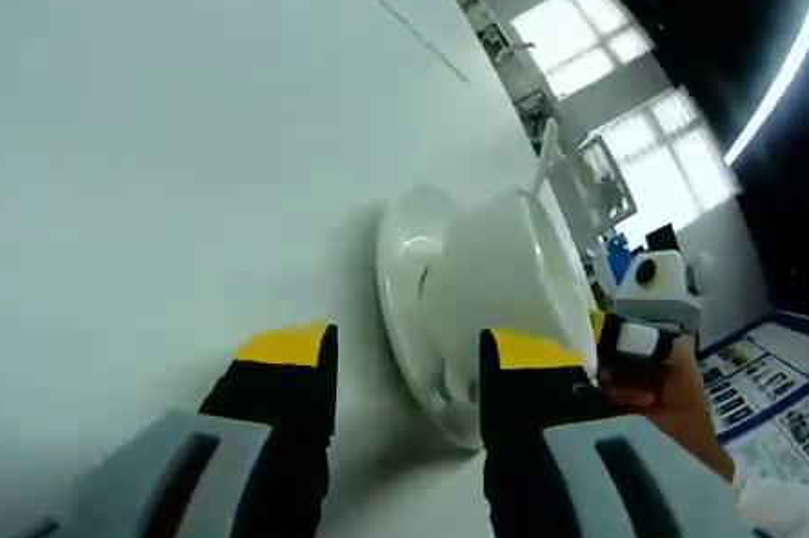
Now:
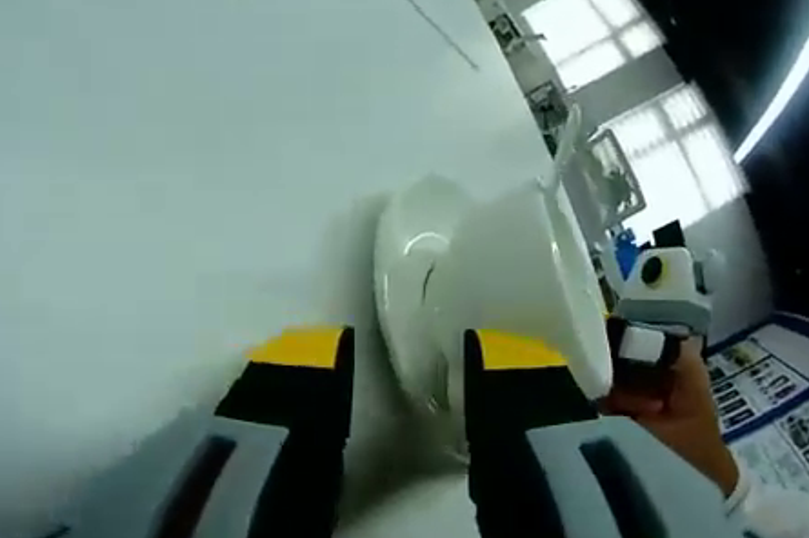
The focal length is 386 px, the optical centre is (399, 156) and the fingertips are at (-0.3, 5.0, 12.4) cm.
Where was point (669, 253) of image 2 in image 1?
[662, 256]
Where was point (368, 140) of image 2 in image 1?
[363, 152]
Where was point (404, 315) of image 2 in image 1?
[404, 316]
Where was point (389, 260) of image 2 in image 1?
[389, 265]
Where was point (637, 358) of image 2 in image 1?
[632, 352]
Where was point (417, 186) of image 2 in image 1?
[411, 194]
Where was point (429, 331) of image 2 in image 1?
[428, 331]
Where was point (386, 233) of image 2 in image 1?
[385, 240]
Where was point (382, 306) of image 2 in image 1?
[386, 309]
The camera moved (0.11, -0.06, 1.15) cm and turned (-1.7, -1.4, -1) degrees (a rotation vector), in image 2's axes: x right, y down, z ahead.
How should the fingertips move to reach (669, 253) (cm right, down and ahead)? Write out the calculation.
In image 1: (662, 256)
Lens distortion: too large to triangulate
Depth ≈ 24.2 cm
Right of the camera ≈ 21.3 cm
Down from the camera ≈ 7.7 cm
From the fingertips = (right, down, depth) - fingertips = (21.3, 7.7, 24.2) - (-0.3, 5.0, 12.4) = (21.6, 2.7, 11.8) cm
Between the fingers? no
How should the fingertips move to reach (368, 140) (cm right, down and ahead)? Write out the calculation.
In image 1: (363, 152)
Lens distortion: small
Corrected for the turn = (363, 152) rotated by (1.7, 1.4, 1) degrees = (373, 140)
Shift in x = 373 - 368 = 5 px, too small to triangulate
Depth ≈ 19.7 cm
Right of the camera = (x - centre x) · depth / focal length = (368 - 399) · 19.7 / 386 = -1.6 cm
Down from the camera = (y - centre y) · depth / focal length = (140 - 156) · 19.7 / 386 = -0.8 cm
From the fingertips = (right, down, depth) - fingertips = (-1.6, -0.8, 19.7) - (-0.3, 5.0, 12.4) = (-1.3, -5.8, 7.3) cm
Between the fingers? no
